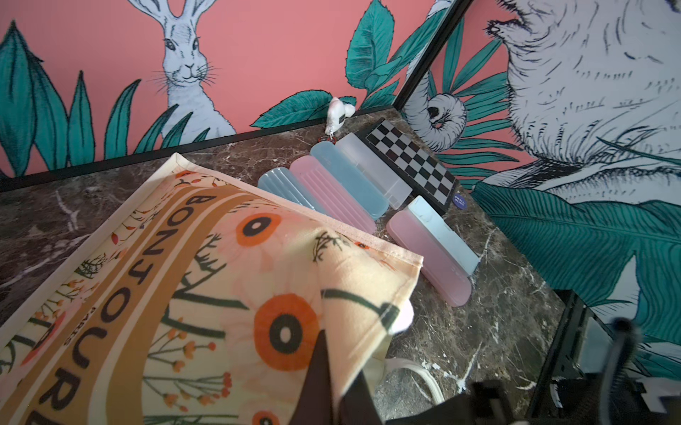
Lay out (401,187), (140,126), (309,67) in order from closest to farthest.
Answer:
(140,126)
(309,67)
(401,187)

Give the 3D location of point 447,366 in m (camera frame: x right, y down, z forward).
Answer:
(0.202, 0.268, 0.424)

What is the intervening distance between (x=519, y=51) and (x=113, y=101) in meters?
0.843

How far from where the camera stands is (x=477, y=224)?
25.86 inches

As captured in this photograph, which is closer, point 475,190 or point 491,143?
point 491,143

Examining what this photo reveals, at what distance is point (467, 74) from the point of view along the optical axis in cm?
68.3

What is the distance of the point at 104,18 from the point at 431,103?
31.11 inches

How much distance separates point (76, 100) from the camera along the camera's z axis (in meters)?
0.330

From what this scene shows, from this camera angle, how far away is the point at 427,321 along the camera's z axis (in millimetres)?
456

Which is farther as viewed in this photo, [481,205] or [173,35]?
[481,205]

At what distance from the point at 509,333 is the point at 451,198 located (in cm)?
30.7

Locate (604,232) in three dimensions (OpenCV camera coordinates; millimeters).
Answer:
(648, 60, 571)

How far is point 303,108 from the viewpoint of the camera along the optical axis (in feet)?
2.030

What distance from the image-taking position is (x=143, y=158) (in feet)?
1.421

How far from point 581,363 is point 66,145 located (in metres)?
1.059

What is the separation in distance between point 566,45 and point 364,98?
18.58 inches

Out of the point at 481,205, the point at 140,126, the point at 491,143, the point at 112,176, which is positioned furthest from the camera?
the point at 481,205

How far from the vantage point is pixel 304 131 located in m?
0.599

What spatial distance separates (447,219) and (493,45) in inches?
17.33

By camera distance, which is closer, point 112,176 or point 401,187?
point 112,176

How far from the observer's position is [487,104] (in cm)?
67.2

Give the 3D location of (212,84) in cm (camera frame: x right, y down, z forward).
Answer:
(-22.0, -20.6, 42.9)

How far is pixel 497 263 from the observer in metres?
0.608
